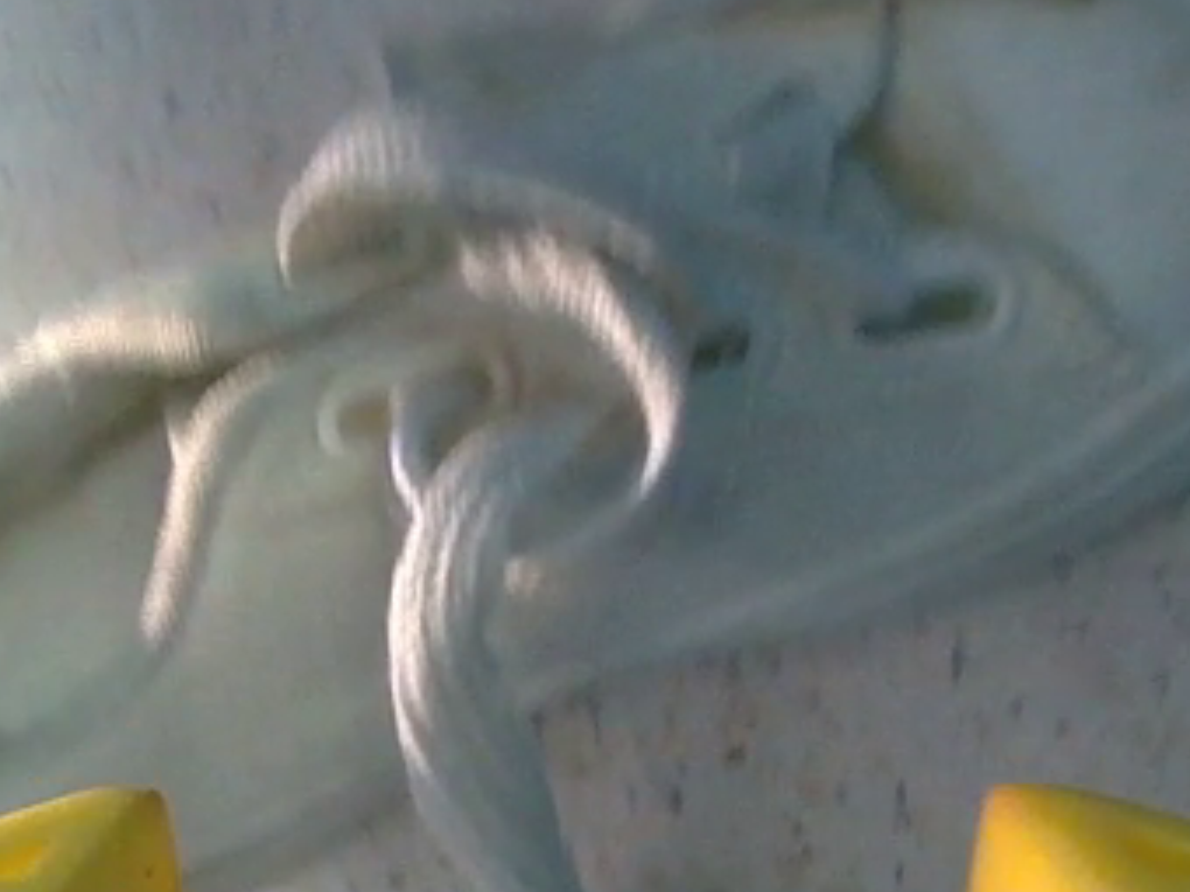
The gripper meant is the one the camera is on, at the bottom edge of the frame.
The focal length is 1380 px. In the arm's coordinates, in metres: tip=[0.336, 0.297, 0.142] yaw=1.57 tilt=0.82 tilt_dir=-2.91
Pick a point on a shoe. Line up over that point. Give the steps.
Shoe: pixel (768, 309)
Spot straight below the gripper: (774, 833)
Error right in the image ≈ 0.010 m
Error up in the image ≈ 0.062 m
Image right, in the arm's axes = (cos(yaw), sin(yaw)) = (cos(1.57), sin(1.57)) = (0.001, 1.000)
Image up, in the arm's axes = (-sin(yaw), cos(yaw)) = (-1.000, 0.001)
Move = error right × image right + error up × image up = 0.010 × (0.001, 1.000) + 0.062 × (-1.000, 0.001) = (-0.062, 0.010) m
Target = tip + move = (0.336, 0.297) + (-0.062, 0.010) = (0.274, 0.307) m
Distance to move = √((-0.062)² + 0.010²) = 0.063 m
Lined up already (within 0.02 m)? 0.063 ≥ 0.02, so no
